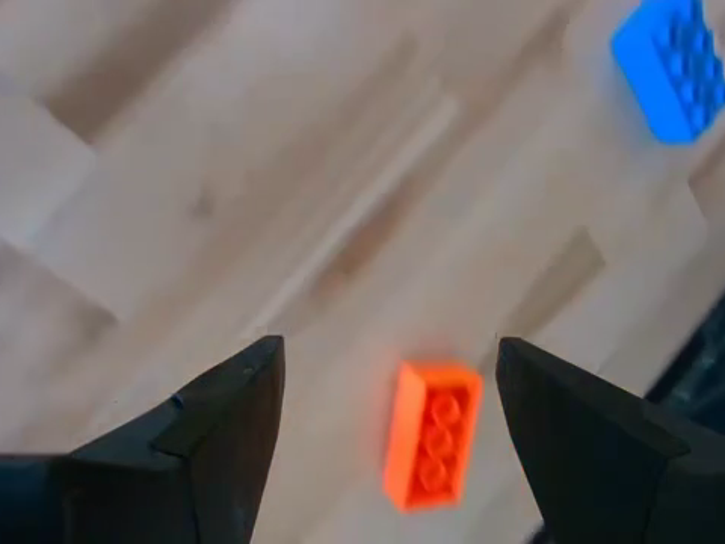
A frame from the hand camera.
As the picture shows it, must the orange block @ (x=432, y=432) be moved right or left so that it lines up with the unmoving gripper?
left
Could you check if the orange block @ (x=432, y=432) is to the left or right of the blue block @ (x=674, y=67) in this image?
left
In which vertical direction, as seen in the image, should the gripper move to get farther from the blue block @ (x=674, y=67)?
down
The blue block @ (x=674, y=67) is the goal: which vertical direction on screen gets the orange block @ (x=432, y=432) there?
up
